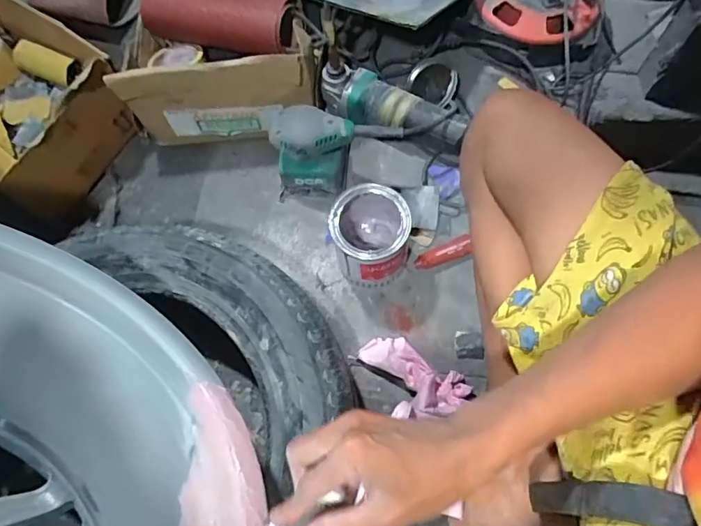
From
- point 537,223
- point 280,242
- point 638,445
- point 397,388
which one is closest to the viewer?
point 638,445

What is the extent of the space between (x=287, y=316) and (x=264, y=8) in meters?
0.512

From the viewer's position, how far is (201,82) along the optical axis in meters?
0.713

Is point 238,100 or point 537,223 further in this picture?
point 238,100

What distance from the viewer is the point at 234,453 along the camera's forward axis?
0.448 m

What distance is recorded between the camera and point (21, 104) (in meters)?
0.835

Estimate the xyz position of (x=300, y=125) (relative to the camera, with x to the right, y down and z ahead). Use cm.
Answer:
(-6.9, -19.3, 70.3)

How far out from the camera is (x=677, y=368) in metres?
0.339

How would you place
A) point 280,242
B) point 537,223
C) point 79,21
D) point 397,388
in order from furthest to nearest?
1. point 79,21
2. point 280,242
3. point 397,388
4. point 537,223

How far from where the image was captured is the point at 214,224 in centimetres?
79.6

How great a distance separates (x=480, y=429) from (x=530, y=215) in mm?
250

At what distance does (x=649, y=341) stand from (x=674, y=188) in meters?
0.562

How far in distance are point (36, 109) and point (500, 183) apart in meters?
0.768

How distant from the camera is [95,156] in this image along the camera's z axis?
0.879m

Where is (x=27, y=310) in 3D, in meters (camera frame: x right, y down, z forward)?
(-0.335, 0.049, 0.521)

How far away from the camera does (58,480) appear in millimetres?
564

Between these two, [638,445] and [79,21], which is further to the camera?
[79,21]

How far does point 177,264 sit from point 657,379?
51.6 centimetres

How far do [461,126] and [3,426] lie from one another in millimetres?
697

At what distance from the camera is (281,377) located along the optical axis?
0.572m

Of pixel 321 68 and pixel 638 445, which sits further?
pixel 321 68

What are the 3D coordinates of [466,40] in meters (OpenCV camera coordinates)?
(0.197, -0.378, 0.856)

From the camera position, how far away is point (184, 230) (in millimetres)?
639
